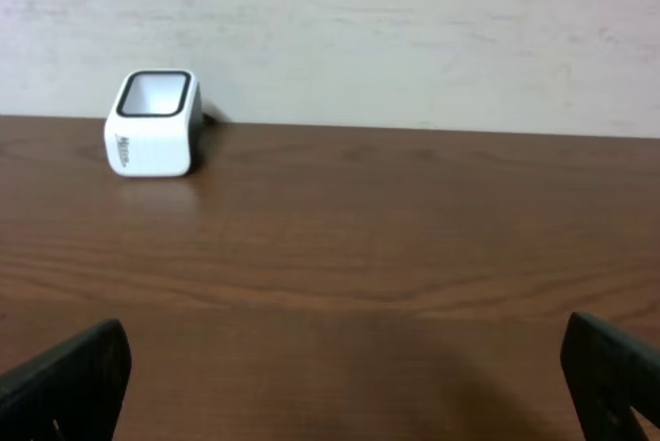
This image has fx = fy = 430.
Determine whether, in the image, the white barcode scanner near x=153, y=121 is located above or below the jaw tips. above
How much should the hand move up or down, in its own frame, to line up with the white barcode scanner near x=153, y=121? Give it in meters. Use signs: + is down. 0.042
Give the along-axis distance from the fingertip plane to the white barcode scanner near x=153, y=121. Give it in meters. 0.370
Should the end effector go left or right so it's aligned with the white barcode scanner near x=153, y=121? left
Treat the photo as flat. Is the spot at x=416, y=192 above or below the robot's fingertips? above
